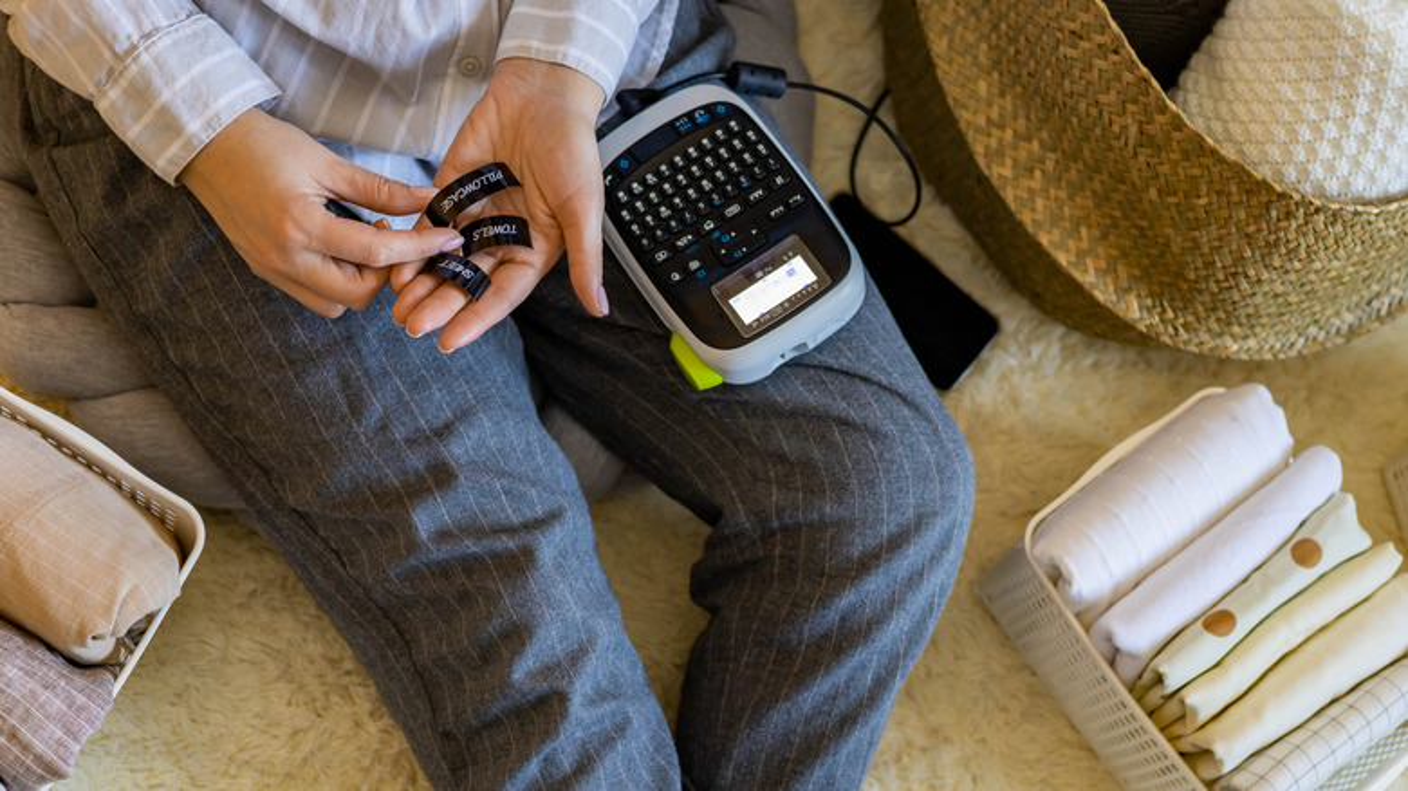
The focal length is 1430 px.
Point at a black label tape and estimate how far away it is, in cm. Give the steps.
Position in the image: (468, 192)
Edges: (428, 217), (508, 168)
Span in the image = sqrt((508 - 428)^2 + (217 - 168)^2) = 94 px
True span ≈ 5.1 cm
Distance from the camera = focal length * true span / span in the image = 1430 * 5.1 / 94 = 77.6 cm
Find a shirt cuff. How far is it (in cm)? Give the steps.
Position in the image: (181, 93)
Edges: (116, 132), (244, 53)
Span in the image = sqrt((244 - 116)^2 + (132 - 53)^2) = 150 px
True span ≈ 8.2 cm
Distance from the camera = focal length * true span / span in the image = 1430 * 8.2 / 150 = 78.2 cm
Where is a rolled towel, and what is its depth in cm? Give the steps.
Position in the image: (1213, 564)
Edges: (1105, 656), (1338, 457)
Span in the image = sqrt((1338 - 1105)^2 + (656 - 457)^2) = 306 px
True span ≈ 20.6 cm
Distance from the camera = focal length * true span / span in the image = 1430 * 20.6 / 306 = 96.3 cm
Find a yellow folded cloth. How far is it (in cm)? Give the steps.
Position in the image: (1277, 640)
Edges: (1163, 728), (1394, 548)
Span in the image = sqrt((1394 - 1163)^2 + (728 - 548)^2) = 293 px
True span ≈ 19.4 cm
Distance from the camera = focal length * true span / span in the image = 1430 * 19.4 / 293 = 94.7 cm
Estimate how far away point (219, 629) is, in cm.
100.6
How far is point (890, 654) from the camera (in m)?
0.89
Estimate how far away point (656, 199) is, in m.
0.89
